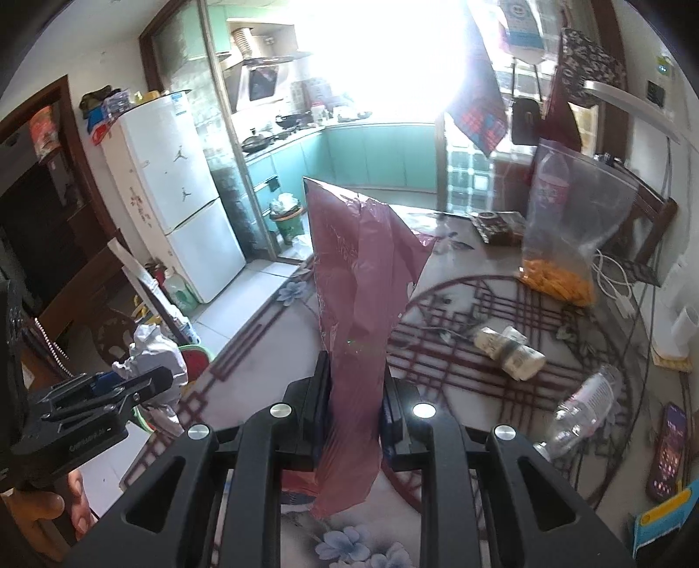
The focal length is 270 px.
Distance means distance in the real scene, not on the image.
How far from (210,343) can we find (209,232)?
0.751 meters

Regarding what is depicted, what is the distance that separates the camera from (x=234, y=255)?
1878mm

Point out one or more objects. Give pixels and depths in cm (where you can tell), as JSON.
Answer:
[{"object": "phone", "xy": [666, 450]}, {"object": "pink plastic bag", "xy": [358, 306], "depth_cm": 8.9}, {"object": "table", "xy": [459, 362], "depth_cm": 34.0}, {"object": "clear empty bottle", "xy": [586, 401]}, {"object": "small cream bottle", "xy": [509, 349], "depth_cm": 28.7}]

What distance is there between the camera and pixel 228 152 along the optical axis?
148.7 cm

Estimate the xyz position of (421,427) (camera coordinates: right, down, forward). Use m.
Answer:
(0.021, 0.040, 0.072)

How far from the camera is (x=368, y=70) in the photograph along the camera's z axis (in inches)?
87.60

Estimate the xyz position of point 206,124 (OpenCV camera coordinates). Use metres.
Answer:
(-0.989, -1.165, 1.378)

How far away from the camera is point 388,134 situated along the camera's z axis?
2.254 metres

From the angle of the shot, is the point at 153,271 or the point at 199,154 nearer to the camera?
the point at 199,154

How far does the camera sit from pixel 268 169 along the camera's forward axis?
1989 mm

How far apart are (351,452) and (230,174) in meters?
1.972

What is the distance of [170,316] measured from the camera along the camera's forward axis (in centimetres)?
69.7

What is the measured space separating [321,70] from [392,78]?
92.5 centimetres

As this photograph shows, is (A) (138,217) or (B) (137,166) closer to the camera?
(B) (137,166)

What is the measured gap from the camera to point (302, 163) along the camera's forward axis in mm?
2328

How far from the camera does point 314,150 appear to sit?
2.429m

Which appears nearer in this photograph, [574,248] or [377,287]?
[377,287]

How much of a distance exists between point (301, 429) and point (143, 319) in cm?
211.1
